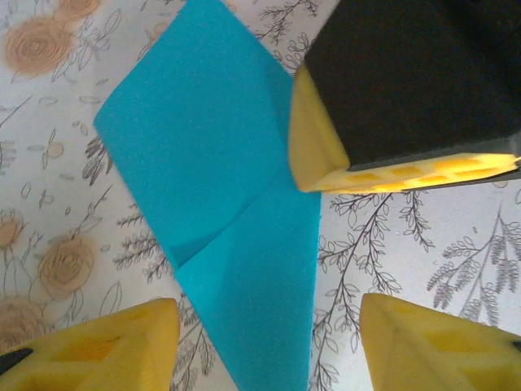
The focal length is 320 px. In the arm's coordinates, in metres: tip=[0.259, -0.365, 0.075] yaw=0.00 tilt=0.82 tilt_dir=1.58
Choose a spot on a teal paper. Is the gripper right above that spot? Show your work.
Teal paper: at (192, 128)
Where the gripper would land: (269, 313)
Offset right in the picture ≈ -0.035 m
Offset up in the picture ≈ 0.080 m
Picture right, in the arm's axes = (cos(yaw), sin(yaw)) = (cos(0.00), sin(0.00)) = (1.000, 0.000)
Picture up, in the arm's axes = (-sin(yaw), cos(yaw)) = (0.000, 1.000)
Move = offset right × picture right + offset up × picture up = -0.035 × (1.000, 0.000) + 0.080 × (0.000, 1.000) = (-0.035, 0.080) m
Target = tip + move = (0.259, -0.365) + (-0.035, 0.080) = (0.224, -0.285) m
Distance to move = √((-0.035)² + 0.080²) = 0.087 m
Lined up (within 0.02 m)? 0.087 ≥ 0.02, so no
